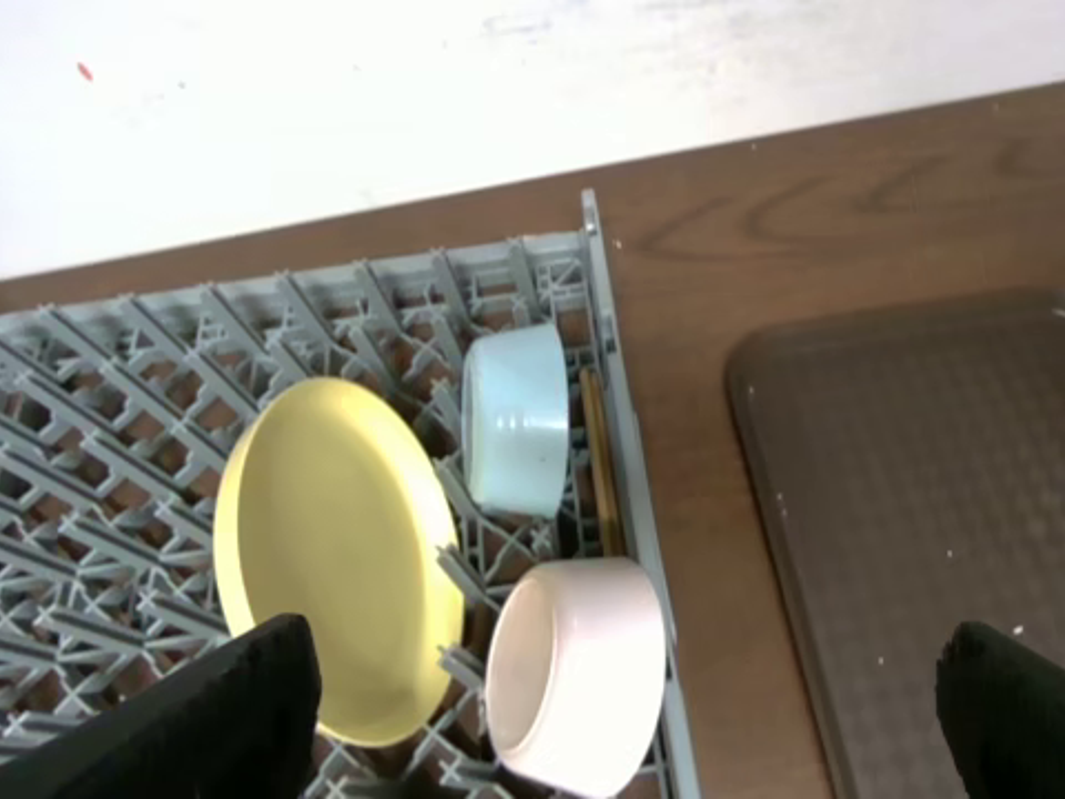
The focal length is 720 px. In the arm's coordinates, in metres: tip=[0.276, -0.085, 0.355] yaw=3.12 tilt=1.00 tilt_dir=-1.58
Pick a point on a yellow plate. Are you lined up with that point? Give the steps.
Yellow plate: at (331, 507)
Spot straight below the gripper: (642, 792)
Error right in the picture ≈ -0.165 m
Error up in the picture ≈ 0.129 m
Picture right, in the arm's axes = (cos(yaw), sin(yaw)) = (cos(3.12), sin(3.12)) = (-1.000, 0.022)
Picture up, in the arm's axes = (-sin(yaw), cos(yaw)) = (-0.022, -1.000)
Move = error right × picture right + error up × picture up = -0.165 × (-1.000, 0.022) + 0.129 × (-0.022, -1.000) = (0.162, -0.133) m
Target = tip + move = (0.276, -0.085) + (0.162, -0.133) = (0.438, -0.218) m
Length of the move = √(0.162² + (-0.133)²) = 0.210 m
Lined up (within 0.02 m)? 0.210 ≥ 0.02, so no
